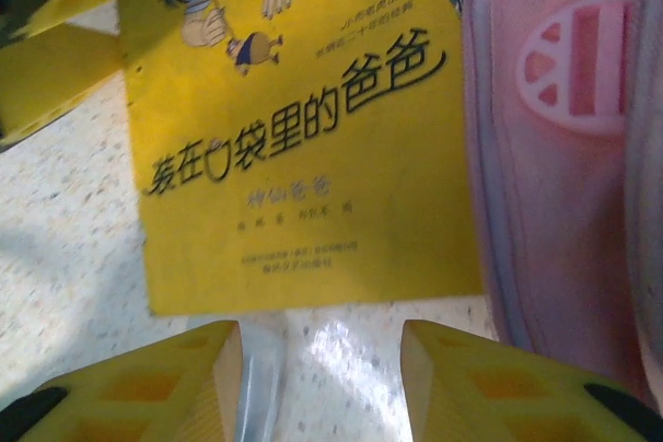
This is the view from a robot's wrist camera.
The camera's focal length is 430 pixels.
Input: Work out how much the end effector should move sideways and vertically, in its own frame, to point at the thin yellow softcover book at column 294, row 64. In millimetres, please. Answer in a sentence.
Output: To line the gripper up with the thin yellow softcover book at column 294, row 64 in its own frame, it should move 9 millimetres to the left and 43 millimetres up.
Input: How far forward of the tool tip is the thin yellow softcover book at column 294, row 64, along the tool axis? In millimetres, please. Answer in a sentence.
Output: Along the gripper's pointing direction, the thin yellow softcover book at column 294, row 64 lies ahead of the fingertips by 86 millimetres.
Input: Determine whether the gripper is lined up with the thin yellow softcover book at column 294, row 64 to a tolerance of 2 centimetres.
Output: no
